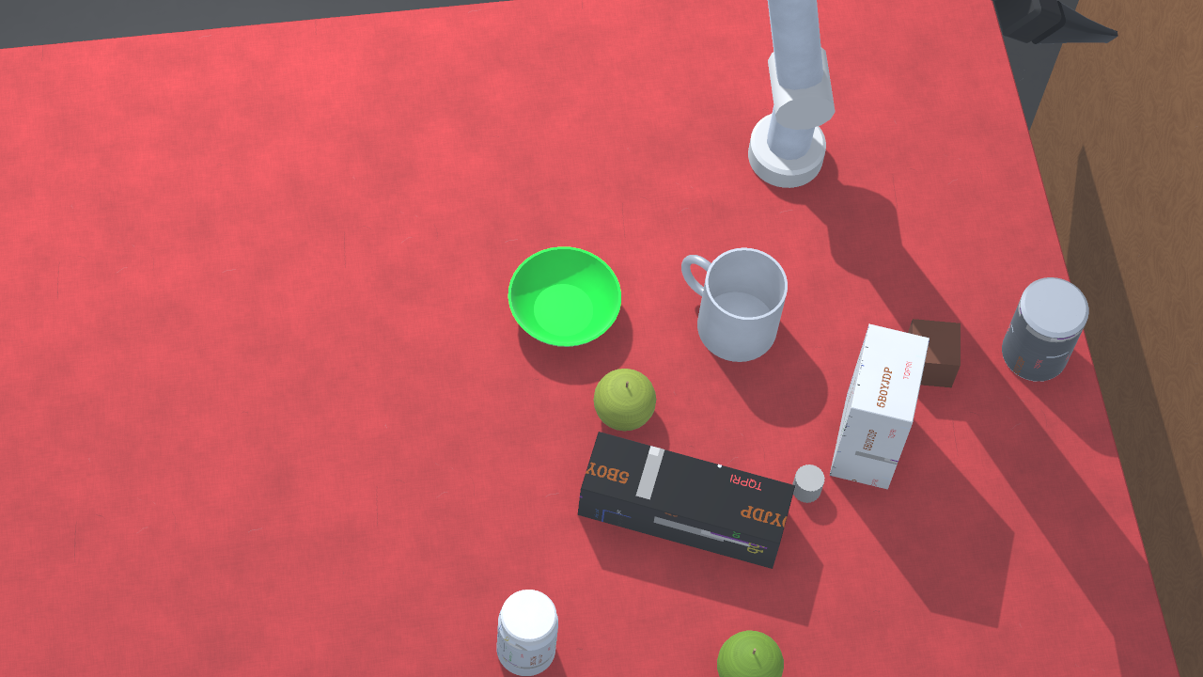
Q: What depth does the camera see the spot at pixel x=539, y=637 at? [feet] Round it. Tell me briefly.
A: Maybe 8 ft.
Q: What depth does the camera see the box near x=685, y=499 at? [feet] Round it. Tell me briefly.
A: Close to 9 ft.
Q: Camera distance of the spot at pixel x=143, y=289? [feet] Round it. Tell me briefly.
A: 9 ft from the camera.
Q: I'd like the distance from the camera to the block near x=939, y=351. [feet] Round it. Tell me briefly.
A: Approximately 9 ft.
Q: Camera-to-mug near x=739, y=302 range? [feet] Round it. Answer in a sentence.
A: I'd estimate 9 ft.
